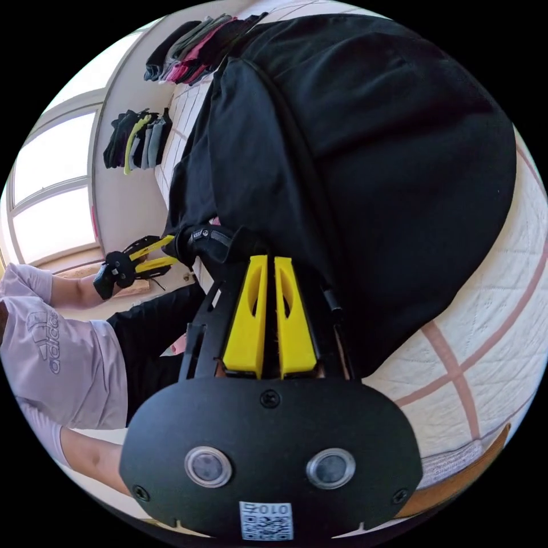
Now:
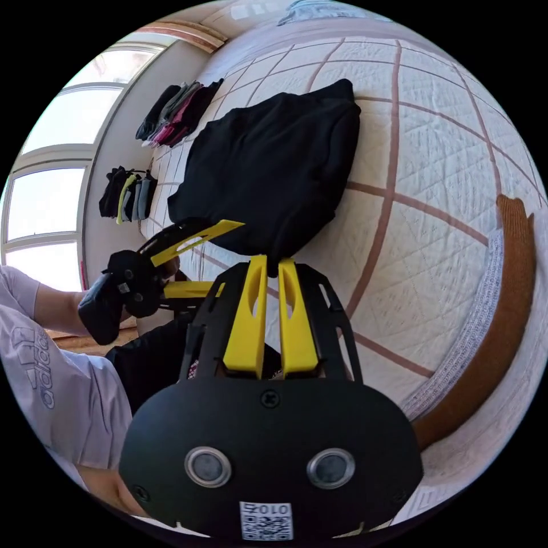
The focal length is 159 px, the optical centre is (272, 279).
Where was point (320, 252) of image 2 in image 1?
hidden
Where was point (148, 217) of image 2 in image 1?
[159, 165]
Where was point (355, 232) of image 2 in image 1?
[385, 384]
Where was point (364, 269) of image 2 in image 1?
hidden
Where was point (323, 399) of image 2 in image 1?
on the gripper
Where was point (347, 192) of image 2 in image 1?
[418, 336]
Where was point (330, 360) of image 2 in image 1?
on the gripper
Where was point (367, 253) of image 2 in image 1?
hidden
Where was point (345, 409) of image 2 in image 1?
on the gripper
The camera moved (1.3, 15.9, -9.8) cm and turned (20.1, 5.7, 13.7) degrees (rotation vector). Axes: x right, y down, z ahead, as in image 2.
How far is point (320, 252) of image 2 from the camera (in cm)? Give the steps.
Match in image 1: hidden, so can't triangulate
Estimated depth ≈ 20.9 cm
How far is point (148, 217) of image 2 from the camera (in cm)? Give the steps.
Match in image 1: (159, 165)
Lens distortion: too large to triangulate
Estimated depth ≈ 73.0 cm
